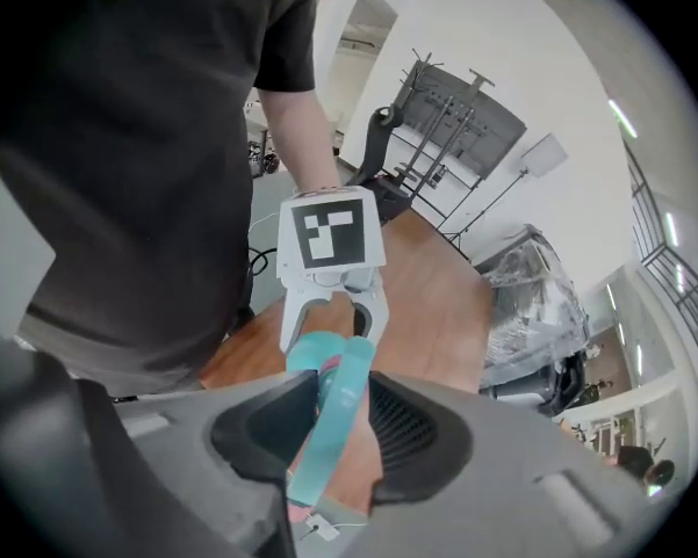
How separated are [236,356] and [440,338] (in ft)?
1.692

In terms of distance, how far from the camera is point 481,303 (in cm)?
63.4

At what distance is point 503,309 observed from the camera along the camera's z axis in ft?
2.659

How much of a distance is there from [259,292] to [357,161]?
214.3 centimetres

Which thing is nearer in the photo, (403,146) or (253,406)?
(253,406)

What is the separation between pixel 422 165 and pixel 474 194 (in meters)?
0.621

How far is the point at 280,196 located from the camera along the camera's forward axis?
161.0cm

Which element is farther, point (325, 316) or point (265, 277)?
point (265, 277)

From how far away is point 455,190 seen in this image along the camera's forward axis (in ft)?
5.245

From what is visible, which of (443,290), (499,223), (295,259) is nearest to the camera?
(295,259)

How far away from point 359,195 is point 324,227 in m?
0.032

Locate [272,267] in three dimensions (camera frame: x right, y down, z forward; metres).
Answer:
(-0.589, -0.092, 1.274)

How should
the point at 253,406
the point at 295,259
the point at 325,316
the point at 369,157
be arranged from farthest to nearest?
the point at 369,157 > the point at 325,316 > the point at 295,259 > the point at 253,406

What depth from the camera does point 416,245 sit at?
25.69 inches

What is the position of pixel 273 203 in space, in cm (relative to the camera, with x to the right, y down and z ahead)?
(-71.6, -72.7, 151.9)

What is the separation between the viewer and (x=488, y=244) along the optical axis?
5.587ft

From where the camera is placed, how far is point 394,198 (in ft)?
4.511

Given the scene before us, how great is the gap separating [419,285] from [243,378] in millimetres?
529

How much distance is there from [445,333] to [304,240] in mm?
521

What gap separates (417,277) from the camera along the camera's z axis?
0.555 m

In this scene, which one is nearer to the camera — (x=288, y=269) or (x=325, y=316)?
(x=288, y=269)

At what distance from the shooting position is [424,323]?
47.0 centimetres

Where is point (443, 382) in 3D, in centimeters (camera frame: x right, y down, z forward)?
(25.2, 27.3, 39.1)
